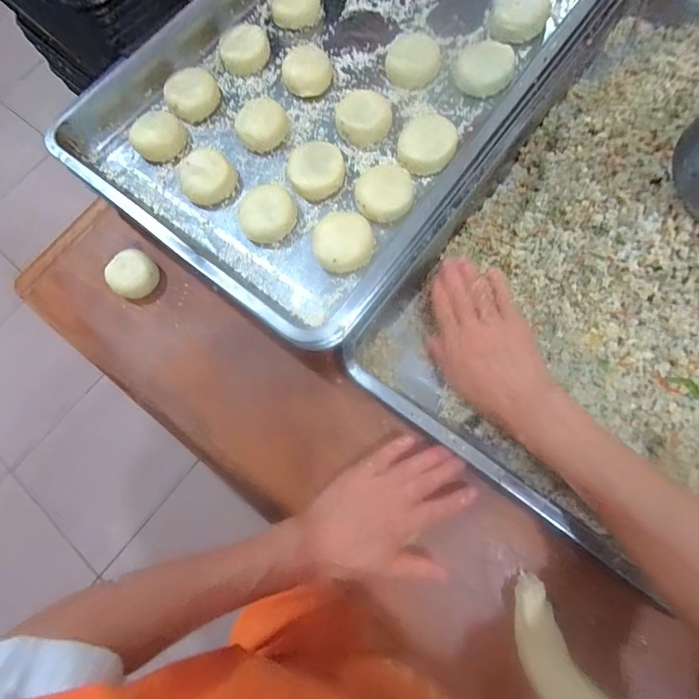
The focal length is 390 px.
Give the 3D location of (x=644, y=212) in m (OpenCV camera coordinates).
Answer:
(0.245, -0.114, 0.320)

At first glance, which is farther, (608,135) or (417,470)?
(608,135)

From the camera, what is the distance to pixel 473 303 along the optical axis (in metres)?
0.345

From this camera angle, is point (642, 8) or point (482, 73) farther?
point (642, 8)

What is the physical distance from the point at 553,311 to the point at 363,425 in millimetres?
205

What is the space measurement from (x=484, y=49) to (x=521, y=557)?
1.701 ft

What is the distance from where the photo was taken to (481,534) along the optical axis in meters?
0.348

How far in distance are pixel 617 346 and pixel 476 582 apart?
0.232 metres

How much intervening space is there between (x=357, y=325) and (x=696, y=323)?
0.271 m

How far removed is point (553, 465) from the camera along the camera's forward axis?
0.288m

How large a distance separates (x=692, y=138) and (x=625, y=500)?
27.5 cm

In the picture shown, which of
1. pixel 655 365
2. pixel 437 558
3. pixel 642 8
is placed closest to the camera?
pixel 655 365

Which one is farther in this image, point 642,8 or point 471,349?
point 642,8

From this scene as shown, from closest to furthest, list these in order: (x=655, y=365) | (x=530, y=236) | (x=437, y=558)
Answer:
(x=655, y=365) < (x=437, y=558) < (x=530, y=236)

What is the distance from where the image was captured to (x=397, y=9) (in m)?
0.479

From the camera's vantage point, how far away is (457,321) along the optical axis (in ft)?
1.135

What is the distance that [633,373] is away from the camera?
30.5 centimetres

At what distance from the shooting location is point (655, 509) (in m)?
0.237

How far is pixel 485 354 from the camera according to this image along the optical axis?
329 mm

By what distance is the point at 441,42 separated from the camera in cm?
45.6

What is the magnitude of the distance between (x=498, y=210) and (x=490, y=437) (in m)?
0.247

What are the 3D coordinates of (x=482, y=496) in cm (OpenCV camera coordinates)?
(12.2, 13.6, 35.5)

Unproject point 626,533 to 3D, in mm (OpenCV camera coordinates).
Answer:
(178, 118, 248)
